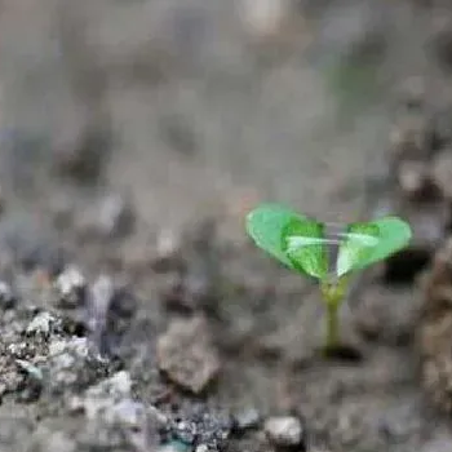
What depth does the camera see the sprout at (326,249) at, in cm? A rough figure will do. about 21 cm
So how far away from us is the green leaf at (288,238) in this picture, in cm? A rough figure will do. about 21 cm
Check: the stone at (187,354) nearer than 30 cm to camera? (yes/no) yes
What is the distance between the camera and the plant stem at (332,309), in cm? A rough figure will do. about 22 cm
How far from the camera would you say the spot at pixel (410,320) is, in cm? A rough figure will do. about 24 cm
The spot at pixel (328,75) is further than the spot at pixel (205,333) by how much, in cm? A rough figure will do. about 5 cm
What distance is the spot at pixel (420,133) from the camera at, in cm? A rough figure will do. about 25 cm
